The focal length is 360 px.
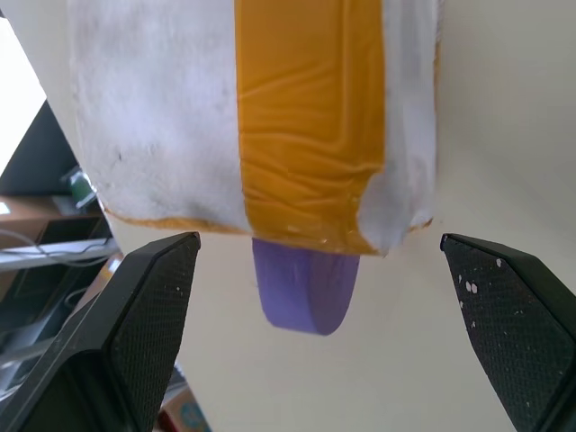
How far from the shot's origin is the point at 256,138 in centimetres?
7.4

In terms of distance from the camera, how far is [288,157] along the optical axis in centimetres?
7.3

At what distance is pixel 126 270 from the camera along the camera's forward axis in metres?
0.073

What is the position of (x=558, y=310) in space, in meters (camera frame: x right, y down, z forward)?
(0.049, 0.017, 0.063)

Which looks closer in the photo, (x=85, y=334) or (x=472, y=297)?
(x=85, y=334)

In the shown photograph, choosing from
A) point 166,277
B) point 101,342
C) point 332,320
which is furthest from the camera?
point 332,320

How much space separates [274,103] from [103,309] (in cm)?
5.0

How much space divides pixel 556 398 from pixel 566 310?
0.60 inches

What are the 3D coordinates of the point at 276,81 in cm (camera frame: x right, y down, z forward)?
(-0.2, -2.7, 6.9)

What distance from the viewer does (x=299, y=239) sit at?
8.3cm

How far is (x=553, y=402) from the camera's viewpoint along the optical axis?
62 millimetres

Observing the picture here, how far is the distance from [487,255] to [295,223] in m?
0.046

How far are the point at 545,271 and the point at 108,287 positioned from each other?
0.089 m

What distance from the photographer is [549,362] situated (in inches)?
2.48

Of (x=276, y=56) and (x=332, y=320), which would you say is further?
(x=332, y=320)

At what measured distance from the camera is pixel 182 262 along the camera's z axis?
0.289 ft

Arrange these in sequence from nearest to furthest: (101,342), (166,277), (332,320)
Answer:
1. (101,342)
2. (166,277)
3. (332,320)

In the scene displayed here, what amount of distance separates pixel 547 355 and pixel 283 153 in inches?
2.44

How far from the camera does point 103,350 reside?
0.057 metres

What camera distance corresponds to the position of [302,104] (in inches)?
2.71

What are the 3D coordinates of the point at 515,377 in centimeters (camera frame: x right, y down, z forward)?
(4.7, 3.3, 7.2)

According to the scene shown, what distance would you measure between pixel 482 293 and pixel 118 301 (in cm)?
8.1
